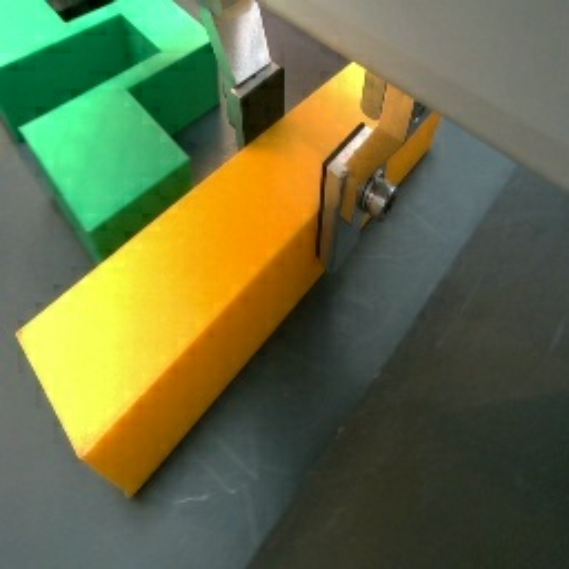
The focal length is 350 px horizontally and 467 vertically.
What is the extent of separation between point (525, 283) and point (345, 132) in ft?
0.246

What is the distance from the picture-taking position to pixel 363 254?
16.3 centimetres

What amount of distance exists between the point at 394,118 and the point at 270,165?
1.83 inches

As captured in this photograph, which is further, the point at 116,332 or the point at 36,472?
the point at 36,472

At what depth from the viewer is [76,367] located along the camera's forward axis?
0.297ft

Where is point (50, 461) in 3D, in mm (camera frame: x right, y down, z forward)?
(-78, 45, 117)

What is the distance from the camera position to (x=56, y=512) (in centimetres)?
11.1

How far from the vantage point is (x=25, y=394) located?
127 millimetres

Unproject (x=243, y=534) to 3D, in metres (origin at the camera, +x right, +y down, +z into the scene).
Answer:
(-0.011, 0.060, 0.110)

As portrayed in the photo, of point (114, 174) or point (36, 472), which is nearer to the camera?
point (36, 472)

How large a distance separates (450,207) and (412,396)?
0.101 metres

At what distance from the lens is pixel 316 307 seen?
0.489 ft

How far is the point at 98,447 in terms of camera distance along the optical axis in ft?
0.275

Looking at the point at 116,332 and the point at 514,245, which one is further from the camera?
the point at 514,245

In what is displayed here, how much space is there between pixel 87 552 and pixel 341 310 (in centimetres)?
11.0

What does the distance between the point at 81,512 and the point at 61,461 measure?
16 mm

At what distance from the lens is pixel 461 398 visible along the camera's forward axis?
0.321 ft

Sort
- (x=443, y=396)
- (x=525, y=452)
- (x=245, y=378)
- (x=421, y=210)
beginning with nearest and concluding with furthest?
(x=525, y=452), (x=443, y=396), (x=245, y=378), (x=421, y=210)

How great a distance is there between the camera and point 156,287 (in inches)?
4.01

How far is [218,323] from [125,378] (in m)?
0.027

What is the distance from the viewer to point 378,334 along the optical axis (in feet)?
0.473

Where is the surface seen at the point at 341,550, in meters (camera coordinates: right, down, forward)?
(0.016, 0.051, 0.087)

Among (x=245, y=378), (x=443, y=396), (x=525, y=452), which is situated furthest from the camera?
(x=245, y=378)
